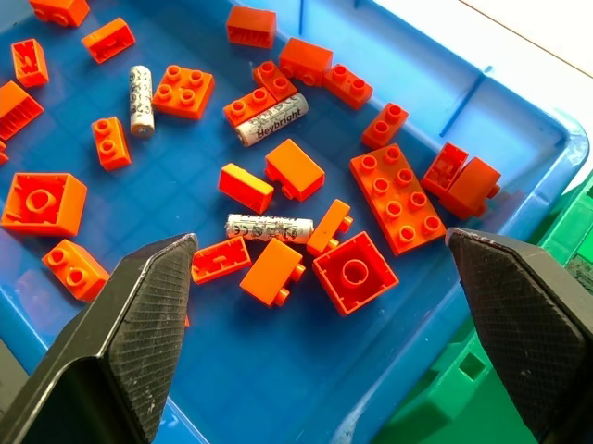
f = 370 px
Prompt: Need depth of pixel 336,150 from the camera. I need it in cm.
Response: ~22.8 cm

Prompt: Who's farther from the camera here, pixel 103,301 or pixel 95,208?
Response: Pixel 95,208

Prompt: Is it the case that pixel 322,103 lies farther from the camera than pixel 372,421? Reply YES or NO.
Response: YES

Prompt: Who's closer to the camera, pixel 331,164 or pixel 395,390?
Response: Pixel 395,390

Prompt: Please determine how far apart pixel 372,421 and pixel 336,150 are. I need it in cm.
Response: ~15.3 cm

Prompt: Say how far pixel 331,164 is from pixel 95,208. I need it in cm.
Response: ~14.3 cm

